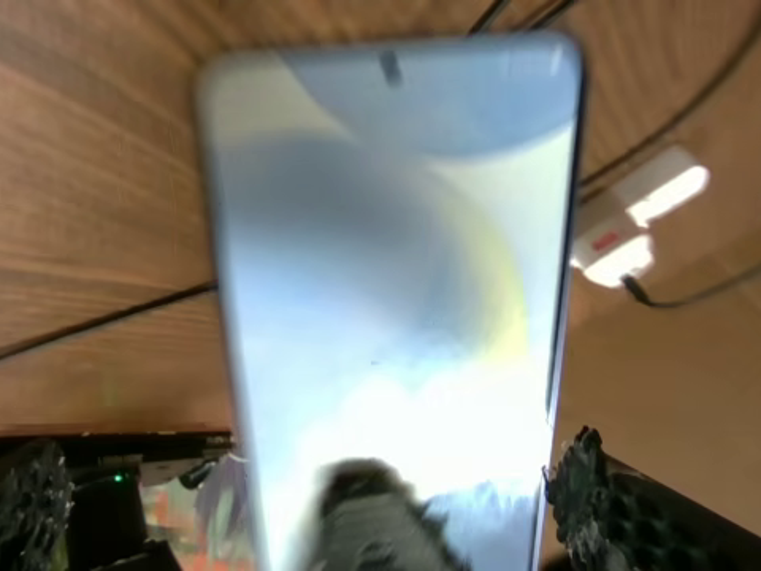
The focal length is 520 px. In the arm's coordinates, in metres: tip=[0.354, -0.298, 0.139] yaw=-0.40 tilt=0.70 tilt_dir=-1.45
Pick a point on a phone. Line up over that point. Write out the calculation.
Phone: pixel (392, 272)
Spot straight below the gripper: (271, 351)
Gap right in the picture ≈ 0.027 m
Gap up in the picture ≈ 0.009 m
Picture right, in the arm's axes = (cos(yaw), sin(yaw)) = (cos(-0.40), sin(-0.40)) = (0.921, -0.389)
Picture up, in the arm's axes = (-sin(yaw), cos(yaw)) = (0.389, 0.921)
Move = gap right · picture right + gap up · picture up = 0.027 · (0.921, -0.389) + 0.009 · (0.389, 0.921) = (0.028, -0.002) m
Target = tip + move = (0.354, -0.298) + (0.028, -0.002) = (0.382, -0.300) m
Distance to move = √(0.028² + (-0.002)²) = 0.028 m
Lined up before the move (within 0.02 m)? 0.028 ≥ 0.02, so no
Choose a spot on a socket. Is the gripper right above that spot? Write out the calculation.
Socket: pixel (630, 214)
Spot straight below the gripper: (271, 351)
Gap right in the picture ≈ 0.293 m
Gap up in the picture ≈ -0.200 m (measured parallel to the ground, though from here the point appears above the landing spot)
Picture right, in the arm's axes = (cos(yaw), sin(yaw)) = (cos(-0.40), sin(-0.40)) = (0.921, -0.389)
Picture up, in the arm's axes = (-sin(yaw), cos(yaw)) = (0.389, 0.921)
Move = gap right · picture right + gap up · picture up = 0.293 · (0.921, -0.389) + (-0.200) · (0.389, 0.921) = (0.192, -0.298) m
Target = tip + move = (0.354, -0.298) + (0.192, -0.298) = (0.546, -0.596) m
Distance to move = √(0.192² + (-0.298)²) = 0.354 m
Lined up (within 0.02 m)? 0.354 ≥ 0.02, so no
